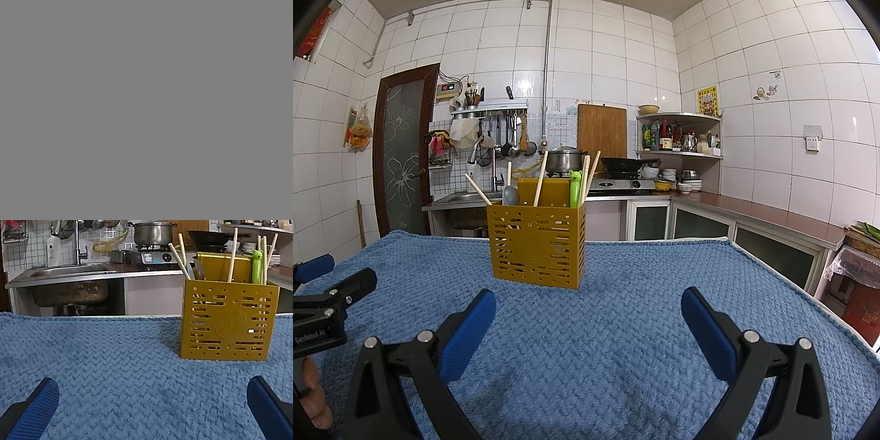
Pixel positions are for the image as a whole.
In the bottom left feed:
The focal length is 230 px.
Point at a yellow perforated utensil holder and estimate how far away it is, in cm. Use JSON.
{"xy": [228, 320], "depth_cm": 34.2}
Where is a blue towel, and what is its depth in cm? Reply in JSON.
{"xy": [114, 376], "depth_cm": 31.9}
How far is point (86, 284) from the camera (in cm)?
117.7
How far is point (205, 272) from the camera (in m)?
0.395
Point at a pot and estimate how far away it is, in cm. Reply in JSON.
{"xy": [153, 233], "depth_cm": 132.1}
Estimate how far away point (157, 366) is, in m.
0.348
